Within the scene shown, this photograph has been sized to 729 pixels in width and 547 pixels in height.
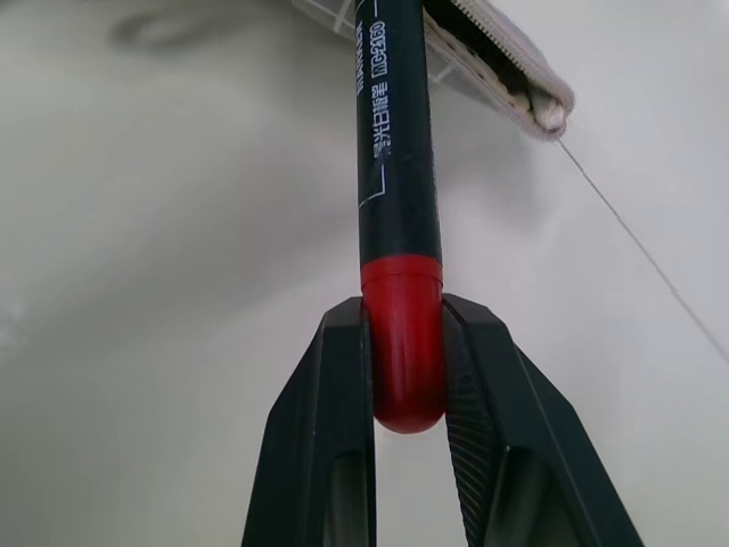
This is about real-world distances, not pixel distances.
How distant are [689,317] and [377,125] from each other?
23.9 cm

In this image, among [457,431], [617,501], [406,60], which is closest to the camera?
[617,501]

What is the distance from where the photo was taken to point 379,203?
96 millimetres

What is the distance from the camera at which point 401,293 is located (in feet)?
0.291

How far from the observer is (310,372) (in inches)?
2.79

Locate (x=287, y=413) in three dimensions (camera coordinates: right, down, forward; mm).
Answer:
(-10, 20, 65)

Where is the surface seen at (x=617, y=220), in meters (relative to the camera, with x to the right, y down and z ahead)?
(0.147, -0.030, 0.252)

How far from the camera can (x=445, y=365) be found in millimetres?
85

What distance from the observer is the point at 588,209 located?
9.70 inches

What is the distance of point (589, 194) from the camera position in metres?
0.250

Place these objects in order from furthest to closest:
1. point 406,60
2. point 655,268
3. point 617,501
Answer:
point 655,268 > point 406,60 > point 617,501

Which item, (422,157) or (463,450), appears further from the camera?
(422,157)

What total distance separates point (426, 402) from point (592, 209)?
212 mm

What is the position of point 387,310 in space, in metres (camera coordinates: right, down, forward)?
(0.006, 0.007, 0.088)

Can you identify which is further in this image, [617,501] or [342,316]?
[342,316]

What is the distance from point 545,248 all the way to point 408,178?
0.494 feet

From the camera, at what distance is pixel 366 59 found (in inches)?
4.24

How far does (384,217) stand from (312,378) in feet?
0.131

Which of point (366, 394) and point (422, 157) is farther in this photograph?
point (422, 157)

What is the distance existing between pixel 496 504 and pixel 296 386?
3.3 cm

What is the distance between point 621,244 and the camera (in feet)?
0.810

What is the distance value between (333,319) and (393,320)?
0.013 meters

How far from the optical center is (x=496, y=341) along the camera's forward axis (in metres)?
0.074
